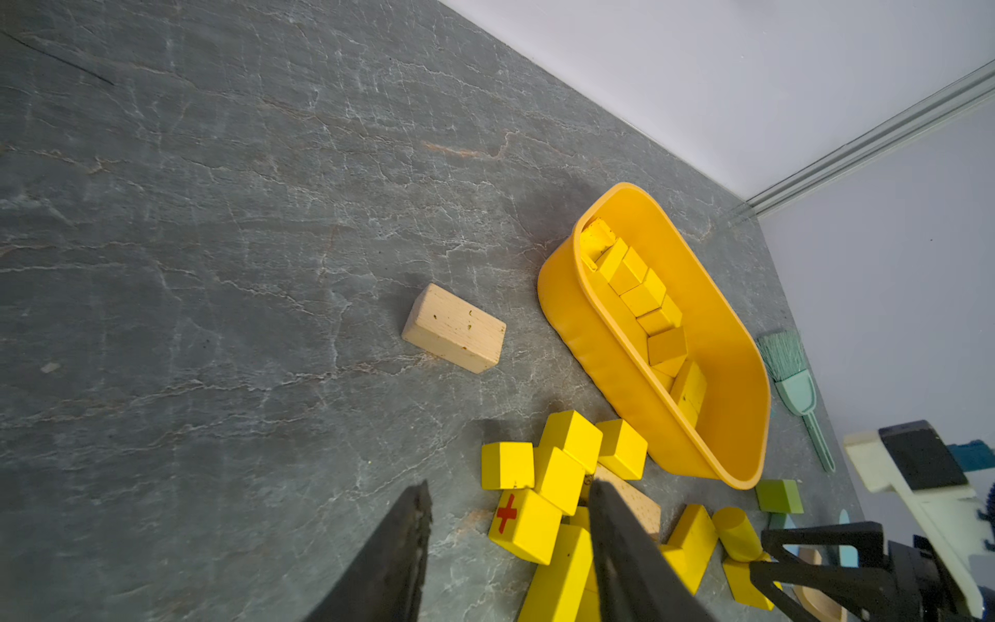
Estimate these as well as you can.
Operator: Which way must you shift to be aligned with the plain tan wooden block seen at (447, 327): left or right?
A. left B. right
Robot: A.
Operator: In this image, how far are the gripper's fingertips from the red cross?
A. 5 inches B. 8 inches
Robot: A.
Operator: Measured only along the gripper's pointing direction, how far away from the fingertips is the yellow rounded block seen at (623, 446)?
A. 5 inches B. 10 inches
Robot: A.
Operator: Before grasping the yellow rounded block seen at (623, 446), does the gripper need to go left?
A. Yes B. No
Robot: B.
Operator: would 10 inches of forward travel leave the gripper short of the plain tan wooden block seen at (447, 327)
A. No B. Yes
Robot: A.
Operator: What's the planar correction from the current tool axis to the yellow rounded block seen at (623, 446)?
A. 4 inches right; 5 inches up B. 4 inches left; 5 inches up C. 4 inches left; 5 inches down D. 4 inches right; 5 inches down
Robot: D.
